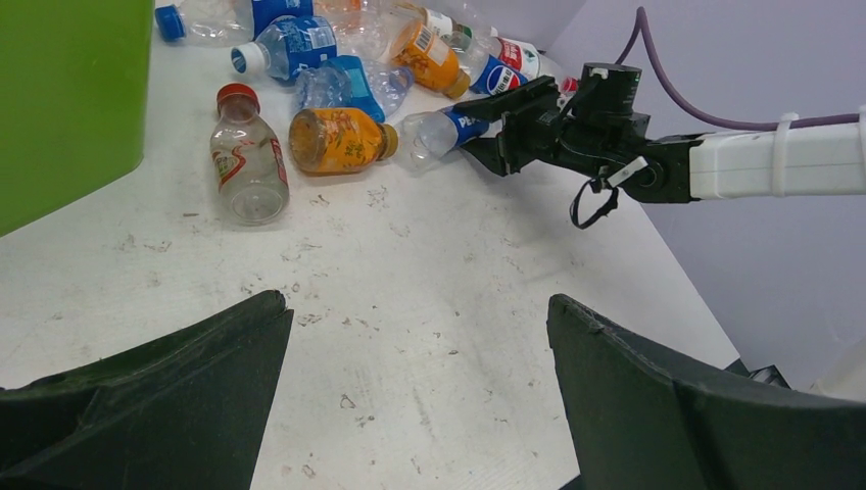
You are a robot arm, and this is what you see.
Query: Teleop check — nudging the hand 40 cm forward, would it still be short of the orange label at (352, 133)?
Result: No
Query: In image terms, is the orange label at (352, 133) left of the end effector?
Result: Yes
